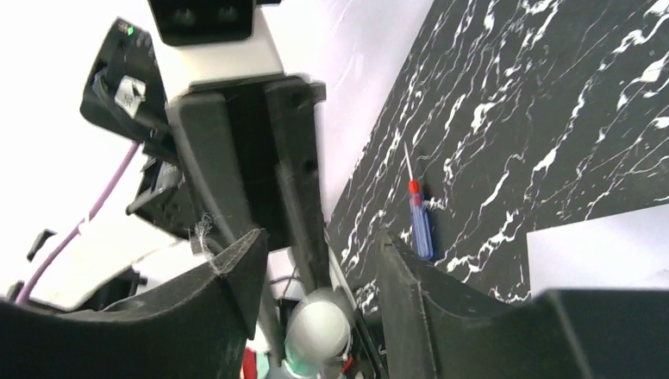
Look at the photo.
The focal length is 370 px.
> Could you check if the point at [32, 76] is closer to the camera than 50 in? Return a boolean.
true
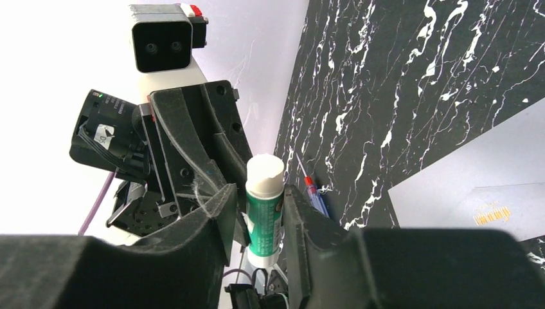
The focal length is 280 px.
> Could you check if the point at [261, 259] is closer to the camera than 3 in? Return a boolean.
false
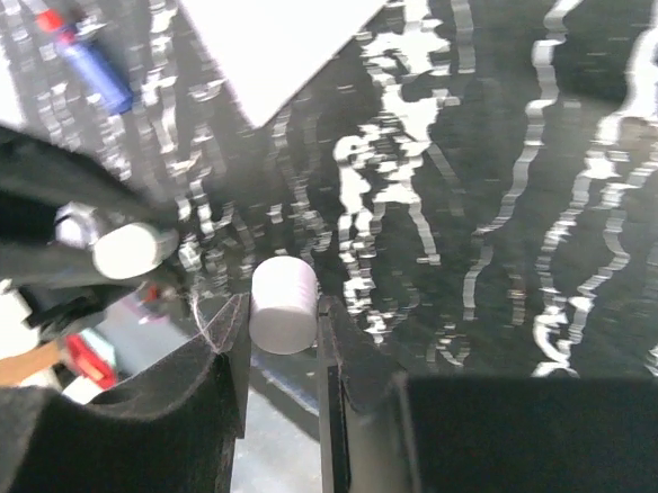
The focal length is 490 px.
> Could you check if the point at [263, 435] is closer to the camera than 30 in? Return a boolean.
true
